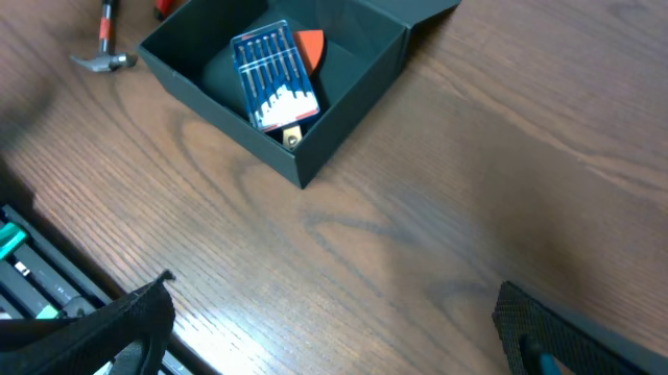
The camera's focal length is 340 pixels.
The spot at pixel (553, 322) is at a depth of 0.071m.
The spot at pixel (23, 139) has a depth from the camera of 0.371m.
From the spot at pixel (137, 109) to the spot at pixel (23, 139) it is 0.124m.
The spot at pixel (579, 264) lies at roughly 0.328m from the camera.
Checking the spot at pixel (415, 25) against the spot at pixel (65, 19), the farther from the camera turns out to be the spot at pixel (65, 19).
